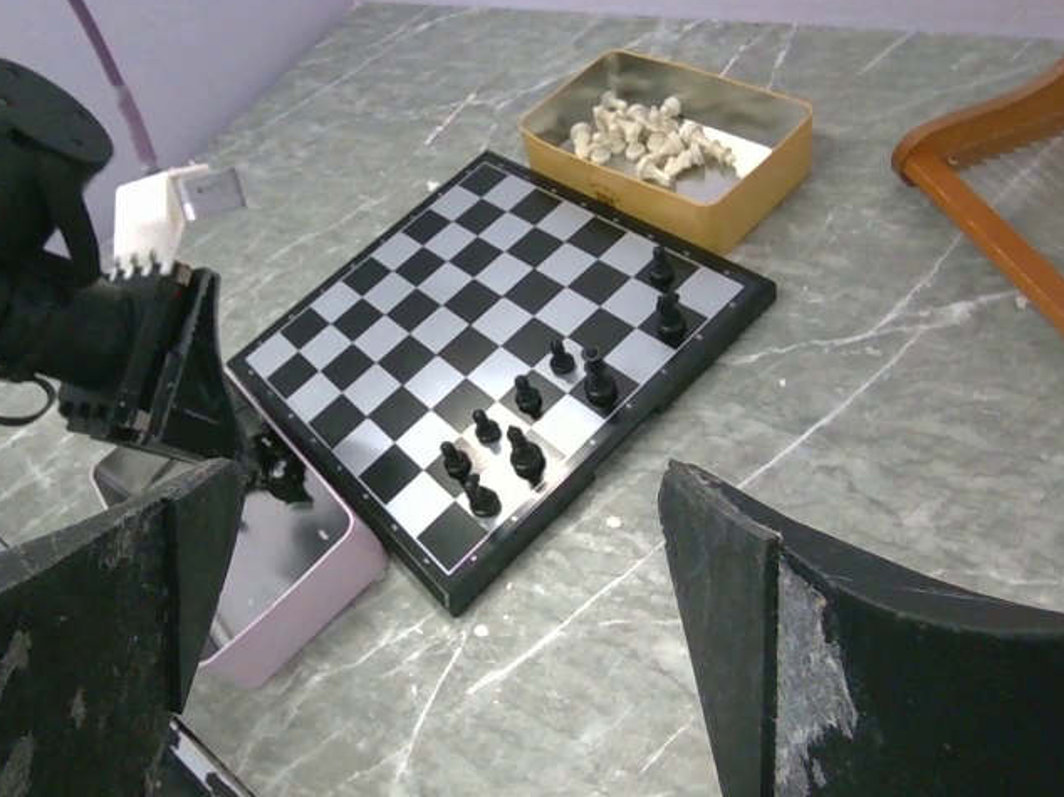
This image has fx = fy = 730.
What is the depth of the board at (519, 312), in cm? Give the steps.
Physical span ≈ 27.7 cm
Edge pixels: (340, 492), (619, 213)
Apparent span = √((619 - 340)² + (492 - 213)²) = 395 px
Depth = focal length × physical span / apparent span = 730 × 27.7 / 395 = 51.2 cm
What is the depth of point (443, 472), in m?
0.442
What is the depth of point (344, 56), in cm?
83.4
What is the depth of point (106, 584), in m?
0.097
